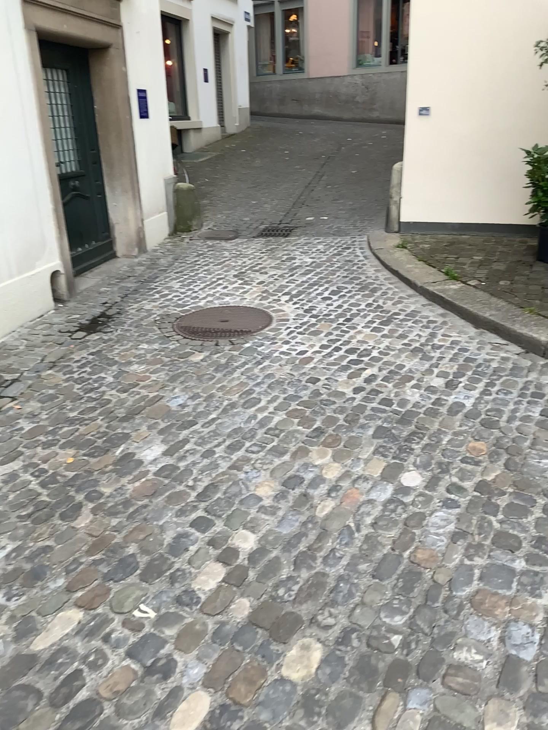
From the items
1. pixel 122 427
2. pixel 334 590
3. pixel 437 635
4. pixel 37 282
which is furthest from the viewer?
pixel 37 282

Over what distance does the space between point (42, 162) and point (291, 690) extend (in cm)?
413

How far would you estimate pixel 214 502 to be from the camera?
2402 millimetres

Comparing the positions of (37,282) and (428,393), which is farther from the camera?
(37,282)

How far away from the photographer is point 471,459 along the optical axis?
261 centimetres

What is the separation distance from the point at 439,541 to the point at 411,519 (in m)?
0.15

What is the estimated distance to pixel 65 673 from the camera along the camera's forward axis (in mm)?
1701

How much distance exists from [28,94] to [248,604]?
390cm

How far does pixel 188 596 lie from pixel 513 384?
2139mm

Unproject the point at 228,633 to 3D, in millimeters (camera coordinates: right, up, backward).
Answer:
(-132, -821, -1805)

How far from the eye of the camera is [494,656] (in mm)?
1696

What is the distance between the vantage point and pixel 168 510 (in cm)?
237

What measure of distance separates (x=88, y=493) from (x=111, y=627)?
751mm

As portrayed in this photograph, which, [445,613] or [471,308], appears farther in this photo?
[471,308]

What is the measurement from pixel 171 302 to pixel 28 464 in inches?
88.5

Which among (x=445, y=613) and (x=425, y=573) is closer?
(x=445, y=613)

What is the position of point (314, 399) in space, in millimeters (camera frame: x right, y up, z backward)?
(215, -221, -3172)

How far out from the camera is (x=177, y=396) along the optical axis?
3.28 m

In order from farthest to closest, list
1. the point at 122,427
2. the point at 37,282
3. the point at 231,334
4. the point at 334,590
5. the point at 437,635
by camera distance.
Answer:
the point at 37,282 → the point at 231,334 → the point at 122,427 → the point at 334,590 → the point at 437,635

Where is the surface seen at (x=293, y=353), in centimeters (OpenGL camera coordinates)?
(13, 2, -374)

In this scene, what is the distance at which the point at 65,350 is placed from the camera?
399 cm

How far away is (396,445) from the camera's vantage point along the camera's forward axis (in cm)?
274

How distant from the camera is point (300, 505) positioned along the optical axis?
2.37m
